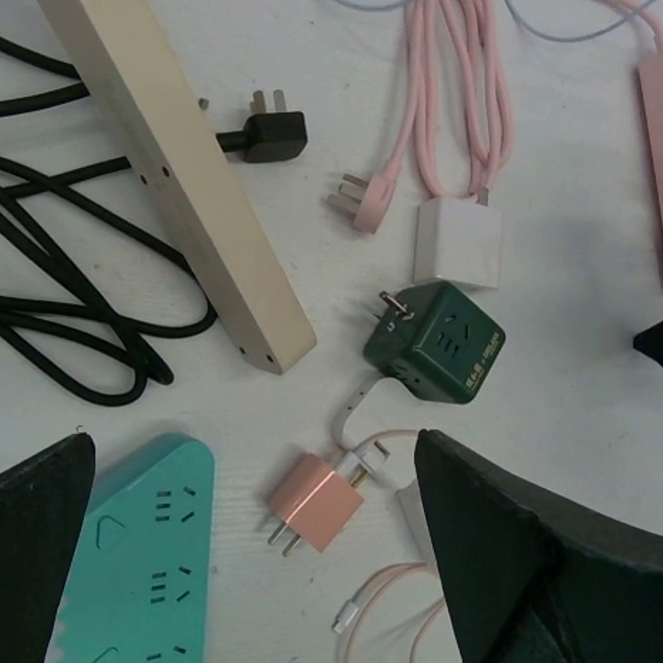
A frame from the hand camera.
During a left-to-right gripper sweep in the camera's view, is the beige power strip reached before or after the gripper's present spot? before
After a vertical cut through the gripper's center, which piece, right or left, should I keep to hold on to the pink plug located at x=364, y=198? right
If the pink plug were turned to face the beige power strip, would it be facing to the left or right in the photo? left
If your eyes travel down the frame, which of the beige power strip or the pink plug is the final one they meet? the pink plug
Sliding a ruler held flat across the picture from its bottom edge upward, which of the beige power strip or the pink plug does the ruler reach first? the pink plug
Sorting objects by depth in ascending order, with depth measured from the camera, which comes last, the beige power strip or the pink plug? the pink plug
